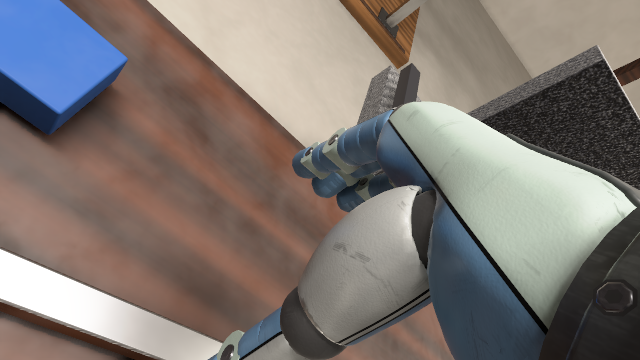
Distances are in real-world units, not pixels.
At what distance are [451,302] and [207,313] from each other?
25.8 centimetres

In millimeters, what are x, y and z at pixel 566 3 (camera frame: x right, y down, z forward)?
(3352, -2400, 5334)

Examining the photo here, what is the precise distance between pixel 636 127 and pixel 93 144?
774 millimetres

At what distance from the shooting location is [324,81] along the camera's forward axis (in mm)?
1952

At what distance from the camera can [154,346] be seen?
0.232 metres

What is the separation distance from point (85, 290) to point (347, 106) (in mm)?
1865

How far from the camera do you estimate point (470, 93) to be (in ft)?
11.722

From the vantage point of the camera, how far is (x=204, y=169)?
33.4 centimetres

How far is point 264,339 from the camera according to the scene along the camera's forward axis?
3.88 inches

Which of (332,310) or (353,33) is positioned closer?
(332,310)

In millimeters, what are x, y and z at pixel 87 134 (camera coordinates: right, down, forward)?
(-164, -32, 277)

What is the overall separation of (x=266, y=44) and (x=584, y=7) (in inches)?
216.93

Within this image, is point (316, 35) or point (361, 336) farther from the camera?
point (316, 35)

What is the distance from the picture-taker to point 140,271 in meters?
0.266

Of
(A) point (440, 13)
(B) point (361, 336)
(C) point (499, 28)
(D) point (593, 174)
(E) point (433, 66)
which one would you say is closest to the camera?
(D) point (593, 174)

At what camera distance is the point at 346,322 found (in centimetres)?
8.4

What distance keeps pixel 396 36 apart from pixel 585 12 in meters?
4.358

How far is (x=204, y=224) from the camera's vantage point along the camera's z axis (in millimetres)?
314

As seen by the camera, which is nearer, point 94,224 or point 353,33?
point 94,224

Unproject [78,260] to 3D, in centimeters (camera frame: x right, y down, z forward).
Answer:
(-15.0, 5.0, 24.3)

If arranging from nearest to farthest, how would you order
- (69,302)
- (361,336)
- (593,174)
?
(593,174)
(361,336)
(69,302)

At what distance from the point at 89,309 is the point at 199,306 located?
0.082 meters

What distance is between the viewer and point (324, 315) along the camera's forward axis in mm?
85
